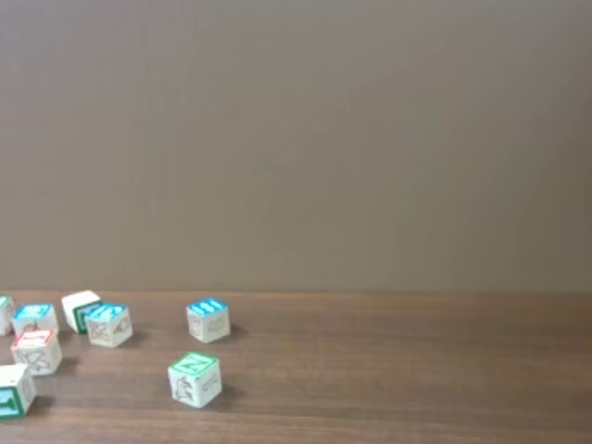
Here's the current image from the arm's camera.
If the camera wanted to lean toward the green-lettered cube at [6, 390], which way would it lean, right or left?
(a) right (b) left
(b) left
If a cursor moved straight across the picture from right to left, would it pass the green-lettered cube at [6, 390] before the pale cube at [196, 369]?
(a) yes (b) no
(b) no
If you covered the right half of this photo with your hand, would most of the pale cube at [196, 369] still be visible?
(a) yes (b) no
(a) yes
